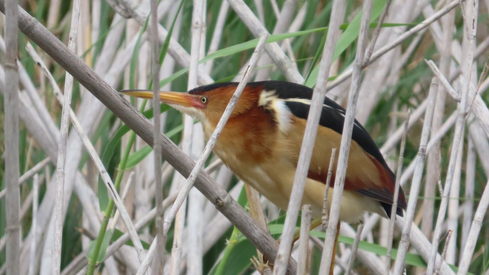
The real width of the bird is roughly 3.6 in.
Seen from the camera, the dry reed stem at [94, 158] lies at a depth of 22.3 in.
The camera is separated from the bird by 25.2 in.
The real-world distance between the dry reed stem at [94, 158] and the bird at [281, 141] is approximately 5.9 in.
